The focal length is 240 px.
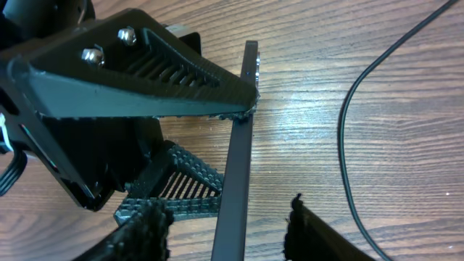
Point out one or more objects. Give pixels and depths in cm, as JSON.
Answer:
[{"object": "charger", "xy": [340, 145], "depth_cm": 23.3}]

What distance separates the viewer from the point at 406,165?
0.722ft

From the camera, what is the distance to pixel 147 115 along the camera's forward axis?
0.090 m

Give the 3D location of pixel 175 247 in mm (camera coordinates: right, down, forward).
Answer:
(-61, 131, 260)

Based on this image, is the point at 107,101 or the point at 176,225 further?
the point at 176,225

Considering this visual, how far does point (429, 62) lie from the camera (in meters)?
0.226

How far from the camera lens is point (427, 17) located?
0.755 feet

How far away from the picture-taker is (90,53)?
0.286 ft

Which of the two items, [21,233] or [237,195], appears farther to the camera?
[21,233]

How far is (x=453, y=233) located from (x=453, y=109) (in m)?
0.111

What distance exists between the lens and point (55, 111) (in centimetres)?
8.7

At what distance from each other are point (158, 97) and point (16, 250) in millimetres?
378

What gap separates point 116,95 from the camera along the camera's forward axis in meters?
0.083

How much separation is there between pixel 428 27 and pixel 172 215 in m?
0.290

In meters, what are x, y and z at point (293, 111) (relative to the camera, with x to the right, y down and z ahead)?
(0.068, -0.019, 0.249)

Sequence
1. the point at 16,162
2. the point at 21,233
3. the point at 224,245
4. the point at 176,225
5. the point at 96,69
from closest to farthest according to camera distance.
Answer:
the point at 224,245, the point at 96,69, the point at 16,162, the point at 176,225, the point at 21,233

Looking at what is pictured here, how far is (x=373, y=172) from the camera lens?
0.739 ft

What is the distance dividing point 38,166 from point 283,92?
33.3 cm
